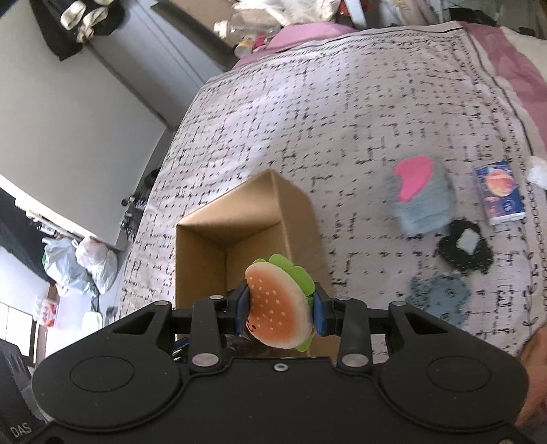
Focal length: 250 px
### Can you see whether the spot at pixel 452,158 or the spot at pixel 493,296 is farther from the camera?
spot at pixel 452,158

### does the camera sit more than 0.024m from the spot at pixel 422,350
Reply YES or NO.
YES.

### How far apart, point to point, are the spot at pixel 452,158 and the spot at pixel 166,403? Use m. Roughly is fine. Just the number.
0.36

